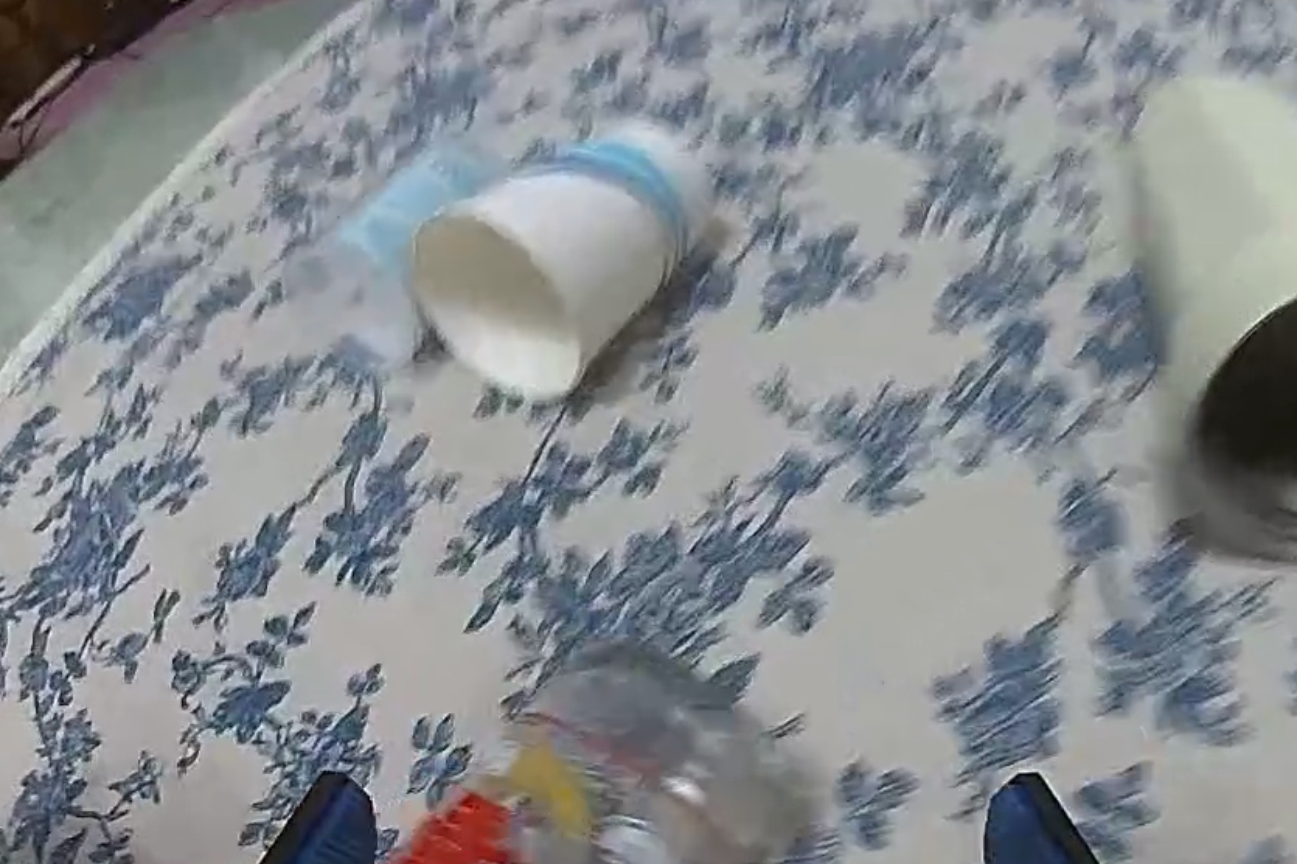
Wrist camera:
The longest side of the white paper cup at pixel (525, 277) is approximately 4 in.
